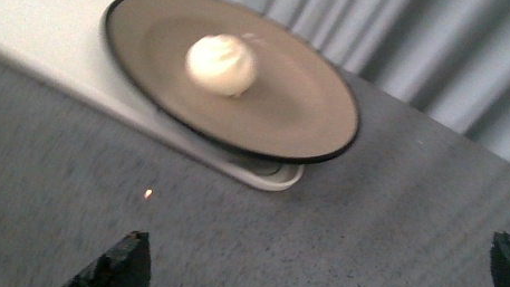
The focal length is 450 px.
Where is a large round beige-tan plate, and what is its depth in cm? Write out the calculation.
Pixel: (296, 115)
Edge pixels: (107, 10), (352, 139)
Size in the image = sqrt((352 - 107)**2 + (139 - 10)**2) = 277 px
Real size ~ 22.9 cm
Depth = focal length * real size / size in the image = 450 * 22.9 / 277 = 37.2 cm
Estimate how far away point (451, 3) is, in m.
0.543
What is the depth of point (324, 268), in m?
0.322
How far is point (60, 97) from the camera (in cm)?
33.6
